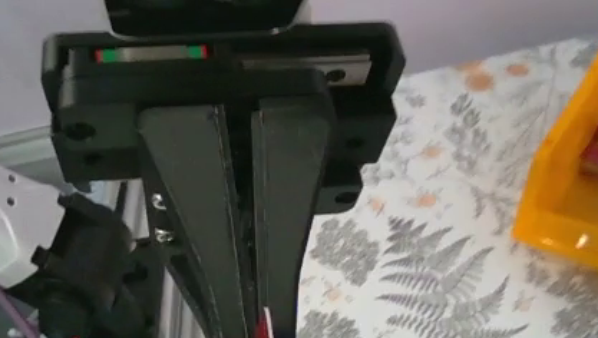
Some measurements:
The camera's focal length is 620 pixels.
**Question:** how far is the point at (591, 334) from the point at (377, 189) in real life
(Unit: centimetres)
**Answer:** about 21.0 cm

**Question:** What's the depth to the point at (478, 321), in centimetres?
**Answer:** about 47.2 cm

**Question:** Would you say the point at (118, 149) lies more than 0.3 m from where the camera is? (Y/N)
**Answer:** N

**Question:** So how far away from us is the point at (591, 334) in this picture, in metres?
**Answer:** about 0.448 m

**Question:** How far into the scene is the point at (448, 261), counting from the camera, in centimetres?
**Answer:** about 51.1 cm

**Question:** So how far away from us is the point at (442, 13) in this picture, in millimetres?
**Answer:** about 667 mm

